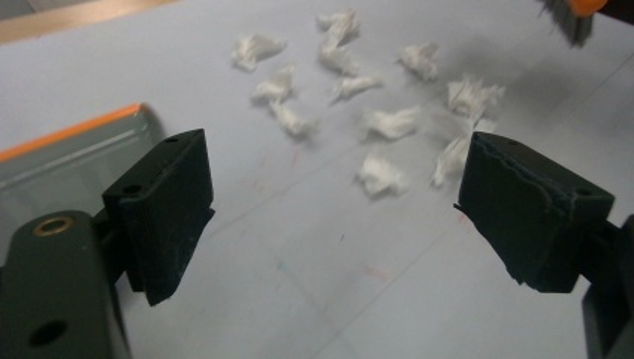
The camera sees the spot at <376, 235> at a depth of 210 millimeters.
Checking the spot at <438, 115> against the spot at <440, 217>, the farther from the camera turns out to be the spot at <438, 115>.
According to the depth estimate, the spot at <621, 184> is 253 millimeters from the camera.
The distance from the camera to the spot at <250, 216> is 213 millimeters.
